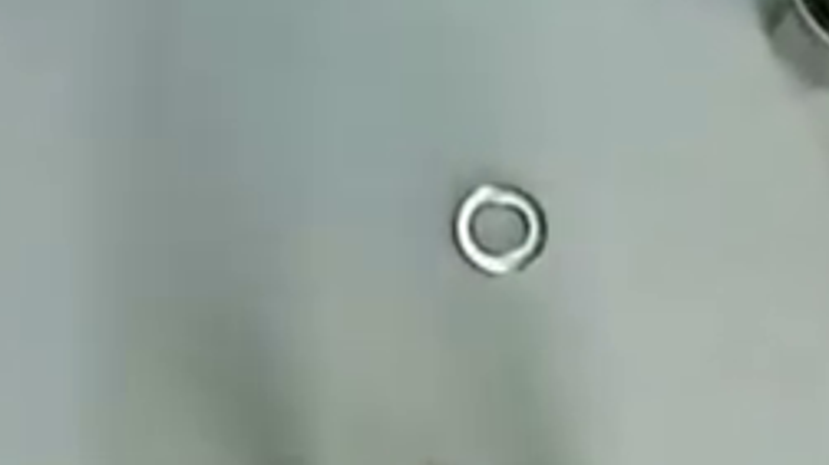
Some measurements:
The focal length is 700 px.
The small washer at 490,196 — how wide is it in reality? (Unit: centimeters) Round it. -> 2cm
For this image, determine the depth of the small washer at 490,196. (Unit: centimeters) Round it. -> 14cm
